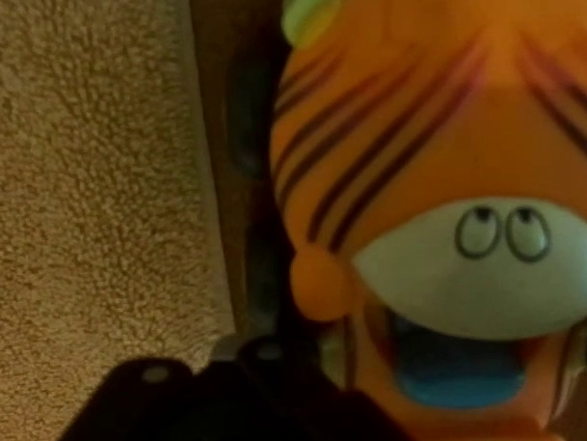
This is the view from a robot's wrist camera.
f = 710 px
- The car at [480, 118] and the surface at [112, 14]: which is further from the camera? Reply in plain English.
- In terms of distance to the camera, between the car at [480, 118] and the surface at [112, 14] the larger belongs to the surface at [112, 14].
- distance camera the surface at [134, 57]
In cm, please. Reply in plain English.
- The camera sees the surface at [134, 57] at a depth of 16.0 cm.
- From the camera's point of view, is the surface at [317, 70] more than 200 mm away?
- no
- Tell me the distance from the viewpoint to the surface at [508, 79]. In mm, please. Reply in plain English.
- The distance between the lens and the surface at [508, 79] is 114 mm.
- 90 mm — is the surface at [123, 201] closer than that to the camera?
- no
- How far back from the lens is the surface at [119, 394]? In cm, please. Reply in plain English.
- The estimated depth of the surface at [119, 394] from the camera is 11.1 cm.
